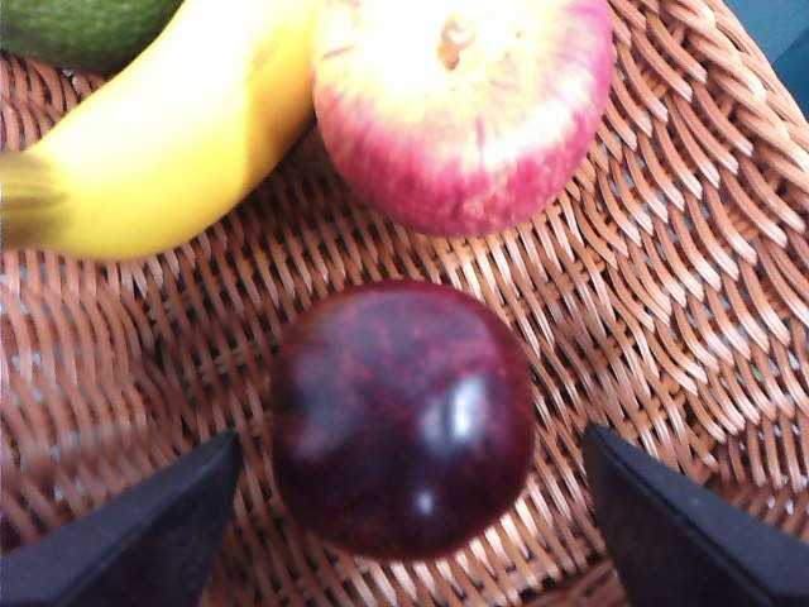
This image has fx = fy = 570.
### how wide the plum near <401, 417> is?
Options: 51 mm | 24 mm
51 mm

### Between the plum near <401, 417> and the basket near <656, 305>, what's closest to the camera?
Options: the basket | the plum
the plum

### camera to the apple near <460, 109> distance pls
Options: 59 mm | 433 mm | 223 mm | 115 mm
115 mm

